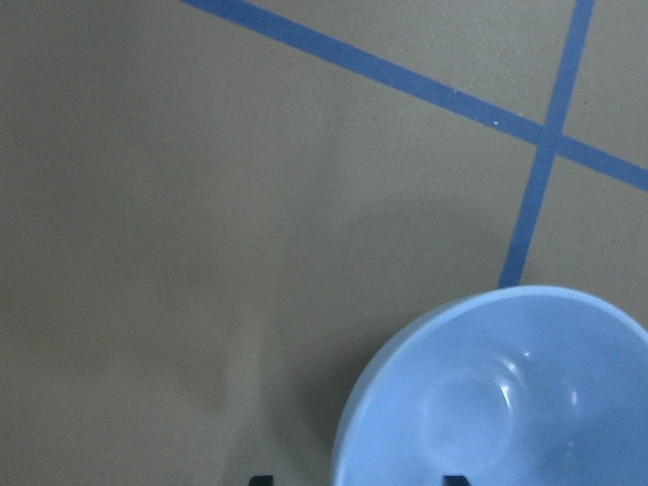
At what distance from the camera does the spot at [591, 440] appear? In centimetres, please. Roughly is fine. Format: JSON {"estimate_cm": 19}
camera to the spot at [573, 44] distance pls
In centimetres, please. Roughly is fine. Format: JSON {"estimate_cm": 22}
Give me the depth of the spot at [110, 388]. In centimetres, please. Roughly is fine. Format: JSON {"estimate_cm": 18}
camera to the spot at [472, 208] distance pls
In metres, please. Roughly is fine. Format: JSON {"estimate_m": 0.21}
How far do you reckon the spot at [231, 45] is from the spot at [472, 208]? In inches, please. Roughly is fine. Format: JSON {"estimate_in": 5}
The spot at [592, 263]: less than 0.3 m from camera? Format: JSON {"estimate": true}
